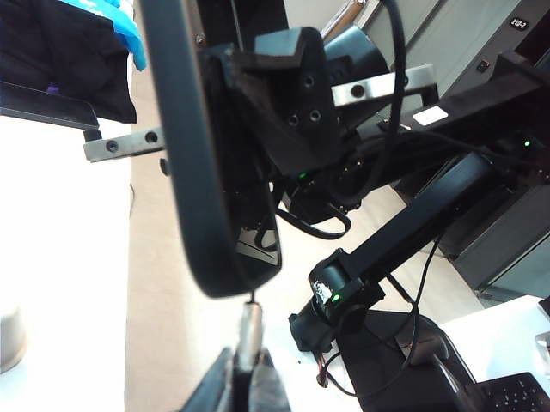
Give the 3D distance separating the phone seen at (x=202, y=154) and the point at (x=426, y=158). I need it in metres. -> Roughly 0.325 metres in a straight line.
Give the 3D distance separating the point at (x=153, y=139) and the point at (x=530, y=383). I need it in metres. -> Roughly 0.760 metres in a straight line.
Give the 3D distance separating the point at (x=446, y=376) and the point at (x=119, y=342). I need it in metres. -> Roughly 0.369 metres in a straight line.
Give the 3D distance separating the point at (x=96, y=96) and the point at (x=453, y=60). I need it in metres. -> Roughly 3.669 metres in a straight line.
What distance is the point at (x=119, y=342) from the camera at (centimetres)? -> Around 41.2 centimetres.
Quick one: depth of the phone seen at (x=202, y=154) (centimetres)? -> Approximately 7.4 centimetres.
